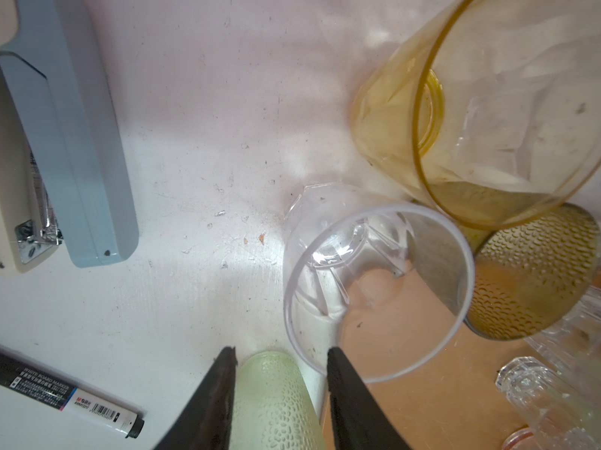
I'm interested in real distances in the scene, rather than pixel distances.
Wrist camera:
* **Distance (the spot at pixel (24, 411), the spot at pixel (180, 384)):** 0.13 m
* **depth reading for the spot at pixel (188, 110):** 0.15 m
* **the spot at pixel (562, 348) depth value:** 0.22 m
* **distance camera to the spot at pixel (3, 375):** 0.17 m
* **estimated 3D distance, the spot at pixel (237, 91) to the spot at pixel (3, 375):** 0.26 m
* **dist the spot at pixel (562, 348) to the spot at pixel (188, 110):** 0.32 m
